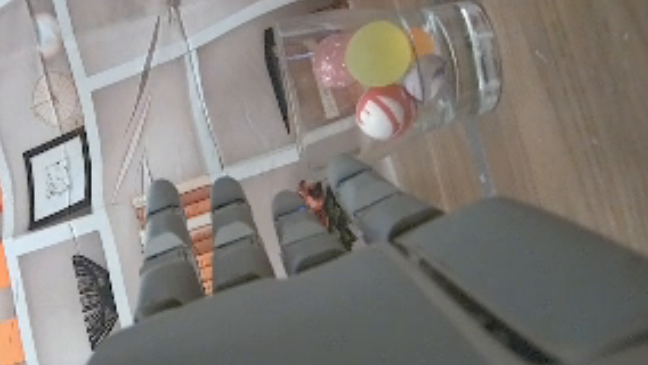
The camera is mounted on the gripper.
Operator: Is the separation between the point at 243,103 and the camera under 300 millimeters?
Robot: No.
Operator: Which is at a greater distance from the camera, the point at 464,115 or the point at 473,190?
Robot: point at 473,190
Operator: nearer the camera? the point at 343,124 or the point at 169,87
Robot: point at 343,124
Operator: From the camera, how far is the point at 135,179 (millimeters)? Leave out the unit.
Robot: 602
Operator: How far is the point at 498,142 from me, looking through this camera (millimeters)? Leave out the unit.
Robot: 332
